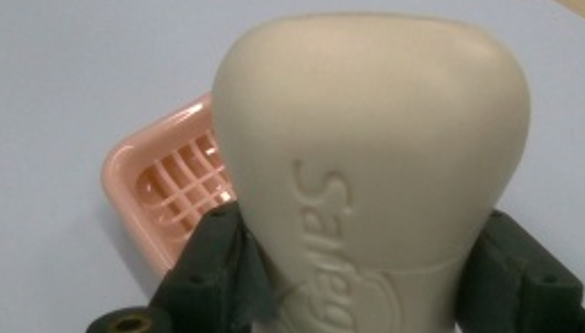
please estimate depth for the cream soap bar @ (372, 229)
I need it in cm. Roughly 7.7 cm.
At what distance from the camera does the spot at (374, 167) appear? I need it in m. Roughly 0.073 m.
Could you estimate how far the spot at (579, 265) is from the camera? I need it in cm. Roughly 20.6 cm.
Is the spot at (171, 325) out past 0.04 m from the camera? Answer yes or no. Yes.
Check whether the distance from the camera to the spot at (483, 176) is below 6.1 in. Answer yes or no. Yes.
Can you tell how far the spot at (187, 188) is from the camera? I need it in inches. Roughly 8.4 in.
